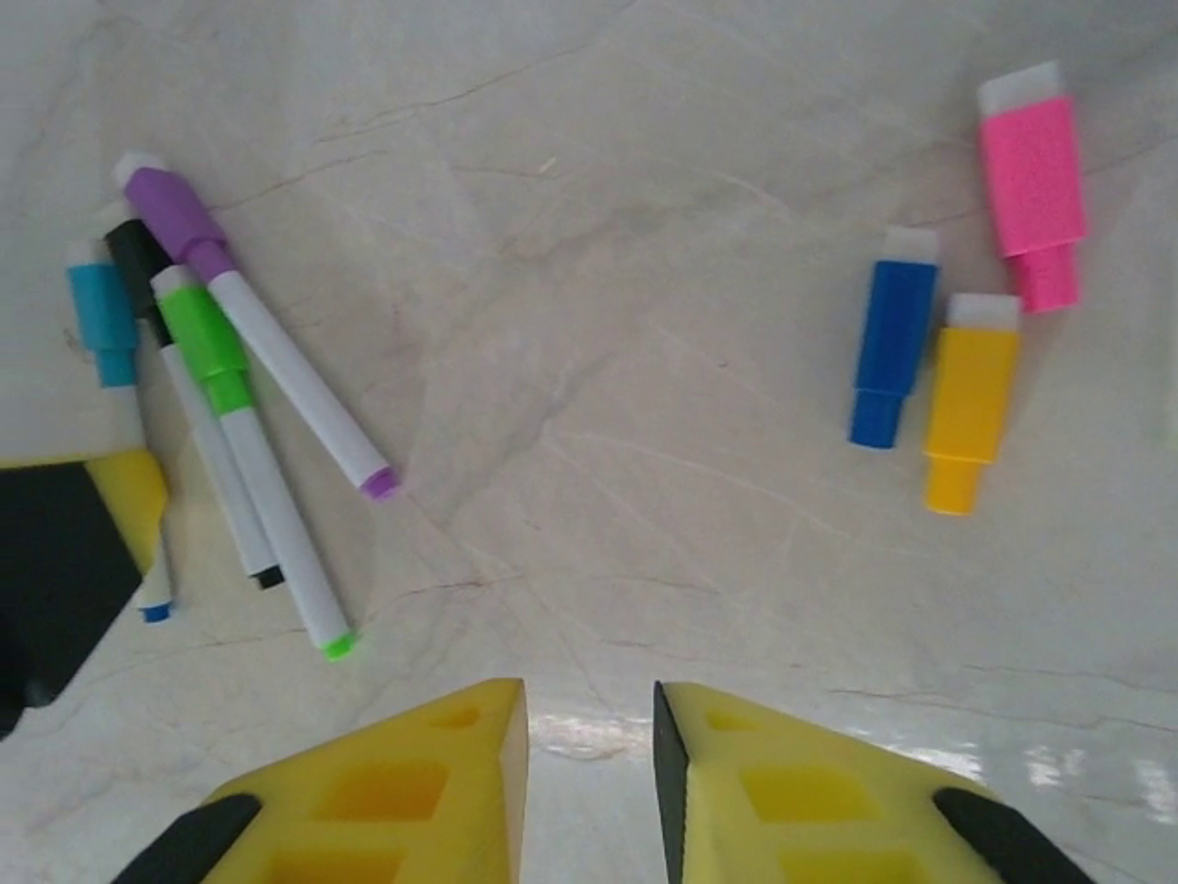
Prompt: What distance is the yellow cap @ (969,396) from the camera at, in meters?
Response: 0.131 m

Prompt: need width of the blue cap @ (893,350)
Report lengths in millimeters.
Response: 12 mm

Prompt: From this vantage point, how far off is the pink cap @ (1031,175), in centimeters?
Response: 12.3 cm

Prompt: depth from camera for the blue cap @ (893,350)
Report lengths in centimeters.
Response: 13.3 cm

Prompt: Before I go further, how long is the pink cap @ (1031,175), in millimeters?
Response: 41 mm

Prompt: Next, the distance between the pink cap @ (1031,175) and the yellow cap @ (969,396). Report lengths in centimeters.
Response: 3.9 cm

